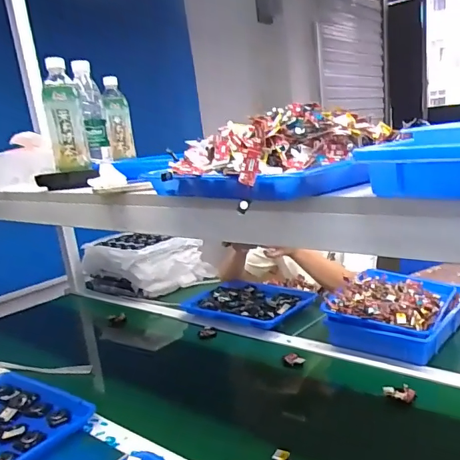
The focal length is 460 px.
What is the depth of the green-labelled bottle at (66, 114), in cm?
79.2
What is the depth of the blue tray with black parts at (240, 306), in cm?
123.8
